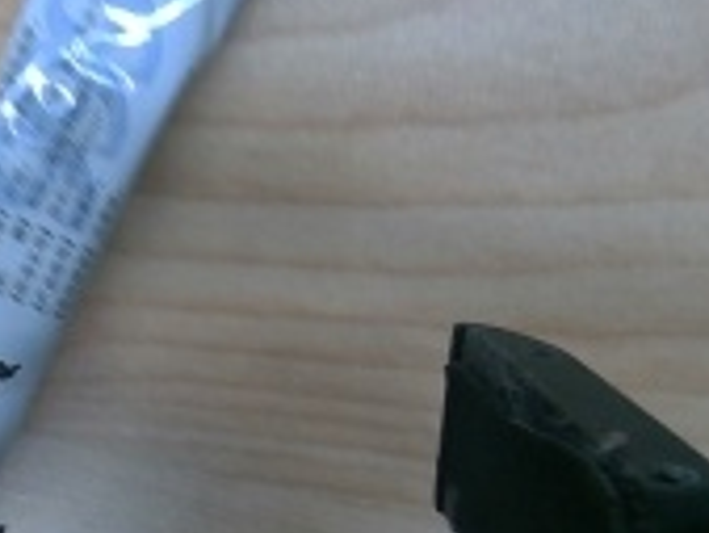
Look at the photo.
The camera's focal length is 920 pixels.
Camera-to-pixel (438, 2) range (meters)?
0.130 metres
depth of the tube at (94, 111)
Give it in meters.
0.110 metres
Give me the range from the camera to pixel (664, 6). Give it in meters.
0.135 metres
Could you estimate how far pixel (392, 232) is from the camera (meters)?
0.134 metres
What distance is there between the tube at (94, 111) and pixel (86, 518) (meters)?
0.064 metres
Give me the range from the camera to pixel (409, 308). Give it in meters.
0.137 metres
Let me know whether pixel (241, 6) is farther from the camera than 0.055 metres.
yep
